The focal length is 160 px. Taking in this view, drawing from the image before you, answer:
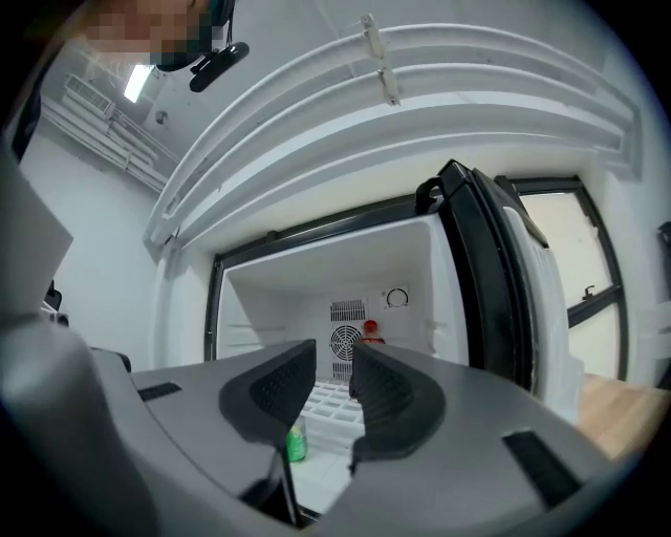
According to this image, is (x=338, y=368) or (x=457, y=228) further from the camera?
(x=338, y=368)

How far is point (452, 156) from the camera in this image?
0.60m

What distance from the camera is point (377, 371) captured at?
0.08 metres

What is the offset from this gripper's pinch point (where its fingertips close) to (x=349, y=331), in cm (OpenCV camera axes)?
(3.7, 10.2, 24.3)

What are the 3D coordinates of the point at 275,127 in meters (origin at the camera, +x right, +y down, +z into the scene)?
(-0.319, -0.715, 0.636)

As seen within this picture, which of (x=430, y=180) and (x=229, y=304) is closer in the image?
(x=430, y=180)

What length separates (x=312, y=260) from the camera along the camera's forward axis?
0.778ft

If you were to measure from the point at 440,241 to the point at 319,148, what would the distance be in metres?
0.98

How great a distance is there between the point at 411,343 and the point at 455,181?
0.990 feet

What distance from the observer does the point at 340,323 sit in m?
0.37

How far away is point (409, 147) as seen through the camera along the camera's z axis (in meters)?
0.67

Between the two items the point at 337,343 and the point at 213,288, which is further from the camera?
the point at 213,288

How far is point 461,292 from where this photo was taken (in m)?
0.12

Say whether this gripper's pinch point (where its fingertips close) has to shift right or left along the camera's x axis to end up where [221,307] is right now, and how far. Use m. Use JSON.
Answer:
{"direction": "left", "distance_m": 0.219}

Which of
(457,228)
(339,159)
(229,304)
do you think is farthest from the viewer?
(339,159)

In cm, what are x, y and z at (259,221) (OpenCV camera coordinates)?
(-57.9, -32.6, 109.6)

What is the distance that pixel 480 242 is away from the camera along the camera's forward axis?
0.10m

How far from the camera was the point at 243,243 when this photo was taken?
1.41 meters

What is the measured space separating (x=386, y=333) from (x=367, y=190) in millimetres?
806

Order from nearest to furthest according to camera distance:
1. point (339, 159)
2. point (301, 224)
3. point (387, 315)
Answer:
point (387, 315)
point (339, 159)
point (301, 224)

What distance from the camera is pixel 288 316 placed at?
42.4 cm

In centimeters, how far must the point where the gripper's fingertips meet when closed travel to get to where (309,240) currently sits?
13.9

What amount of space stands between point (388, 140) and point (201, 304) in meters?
2.14

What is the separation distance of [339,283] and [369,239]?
17.9cm

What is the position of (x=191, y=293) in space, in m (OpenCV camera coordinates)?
(-1.497, 0.288, 1.279)

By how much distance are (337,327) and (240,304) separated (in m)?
0.23

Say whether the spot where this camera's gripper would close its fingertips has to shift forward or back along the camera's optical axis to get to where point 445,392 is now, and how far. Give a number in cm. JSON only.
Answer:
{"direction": "back", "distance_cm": 6.2}
